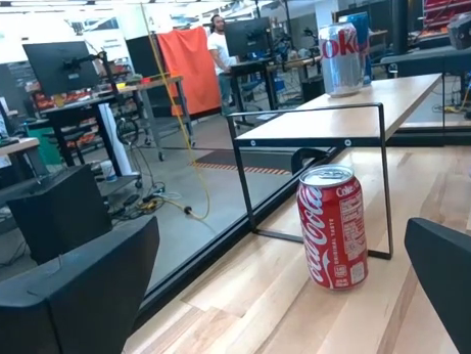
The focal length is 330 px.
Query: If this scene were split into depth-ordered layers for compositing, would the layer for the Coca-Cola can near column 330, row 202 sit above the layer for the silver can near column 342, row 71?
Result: Yes.
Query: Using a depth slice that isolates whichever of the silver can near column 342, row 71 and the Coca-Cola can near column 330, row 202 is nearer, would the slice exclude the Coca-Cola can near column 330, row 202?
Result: No.
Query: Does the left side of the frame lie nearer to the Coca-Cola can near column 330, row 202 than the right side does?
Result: No.
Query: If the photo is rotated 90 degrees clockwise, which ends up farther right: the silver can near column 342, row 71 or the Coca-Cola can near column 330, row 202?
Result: The silver can.
